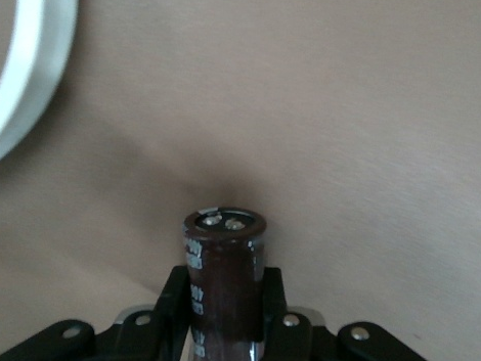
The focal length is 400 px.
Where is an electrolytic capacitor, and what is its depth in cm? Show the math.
Pixel: (225, 258)
Edge pixels: (190, 301), (262, 301)
Span in pixels = 262 - 190 = 72 px
Real span ~ 2.5 cm
Distance from the camera = focal length * real span / span in pixels = 400 * 2.5 / 72 = 13.9 cm
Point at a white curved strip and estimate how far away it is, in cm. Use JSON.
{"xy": [33, 57], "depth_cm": 11.5}
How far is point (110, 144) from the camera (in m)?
0.149
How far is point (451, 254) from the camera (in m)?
0.167
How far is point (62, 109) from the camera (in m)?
0.145
